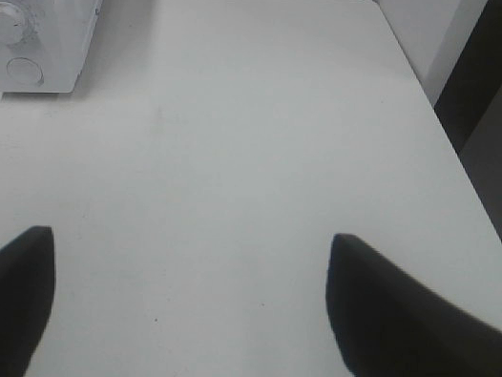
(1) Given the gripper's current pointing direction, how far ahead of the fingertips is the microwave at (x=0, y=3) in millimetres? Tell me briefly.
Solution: Close to 360 mm.
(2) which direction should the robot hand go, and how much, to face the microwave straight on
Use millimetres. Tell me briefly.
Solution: Slide 172 mm to the left and 31 mm up.
